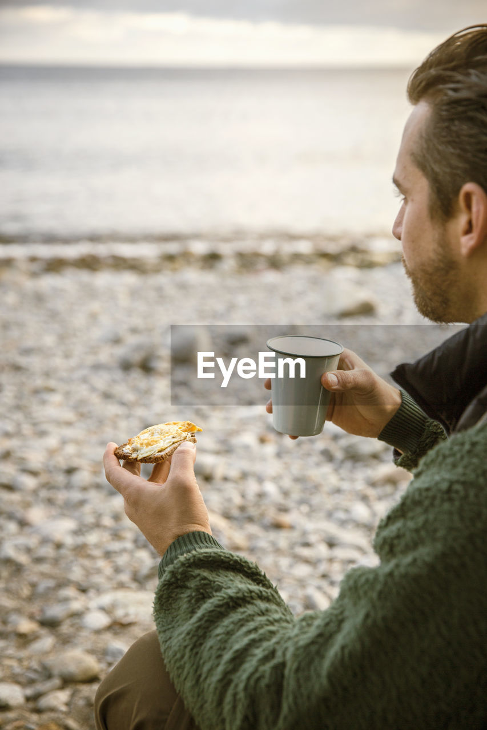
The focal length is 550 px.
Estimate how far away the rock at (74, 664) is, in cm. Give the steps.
Edge pixels: (43, 665), (99, 665)
Physical size ≈ 21.9 cm
Size in the image = 99 - 43 = 56 px
Distance from the camera = focal length * physical size / size in the image = 550 * 21.9 / 56 = 215.1 cm
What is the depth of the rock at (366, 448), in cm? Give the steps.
Edge pixels: (343, 448), (387, 451)
Physical size ≈ 29.4 cm
Size in the image = sqrt((387 - 343)^2 + (451 - 448)^2) = 44 px
Distance from the camera = focal length * physical size / size in the image = 550 * 29.4 / 44 = 367.5 cm
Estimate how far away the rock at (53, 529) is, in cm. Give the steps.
Edge pixels: (35, 528), (76, 528)
Physical size ≈ 22.1 cm
Size in the image = 76 - 35 = 41 px
Distance from the camera = focal length * physical size / size in the image = 550 * 22.1 / 41 = 296.5 cm
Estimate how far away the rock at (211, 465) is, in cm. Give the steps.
Edge pixels: (194, 466), (223, 466)
Physical size ≈ 18.4 cm
Size in the image = 223 - 194 = 29 px
Distance from the camera = focal length * physical size / size in the image = 550 * 18.4 / 29 = 349.0 cm
